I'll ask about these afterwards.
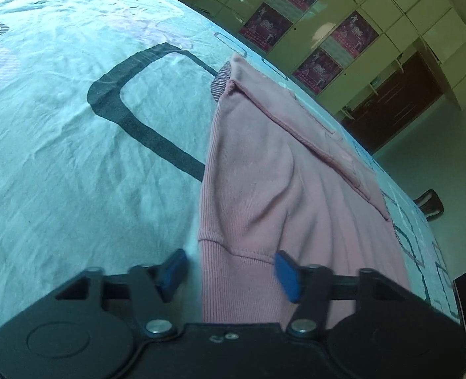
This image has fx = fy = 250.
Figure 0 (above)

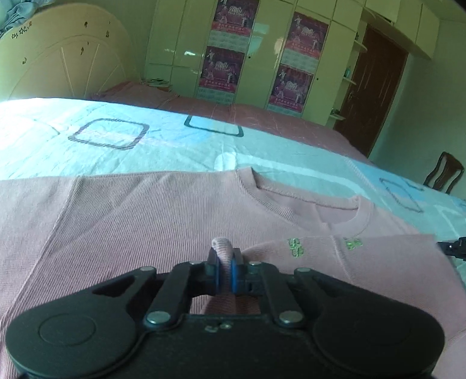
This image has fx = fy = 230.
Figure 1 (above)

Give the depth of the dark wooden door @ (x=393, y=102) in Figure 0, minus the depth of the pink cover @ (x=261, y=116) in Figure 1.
53.2 inches
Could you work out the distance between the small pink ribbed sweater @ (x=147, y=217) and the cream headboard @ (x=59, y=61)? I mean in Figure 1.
44.1 inches
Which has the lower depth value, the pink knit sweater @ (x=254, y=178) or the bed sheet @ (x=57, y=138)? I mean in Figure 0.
the bed sheet
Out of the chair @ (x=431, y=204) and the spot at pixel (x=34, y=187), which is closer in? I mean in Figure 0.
the spot at pixel (x=34, y=187)
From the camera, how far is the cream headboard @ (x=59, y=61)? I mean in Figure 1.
27.4 inches
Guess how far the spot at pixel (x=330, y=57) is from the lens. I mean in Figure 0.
89.5 inches
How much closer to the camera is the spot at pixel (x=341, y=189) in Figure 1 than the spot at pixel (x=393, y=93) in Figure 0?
96.4 inches
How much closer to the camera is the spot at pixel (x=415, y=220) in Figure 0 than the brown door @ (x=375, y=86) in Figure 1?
65.5 inches
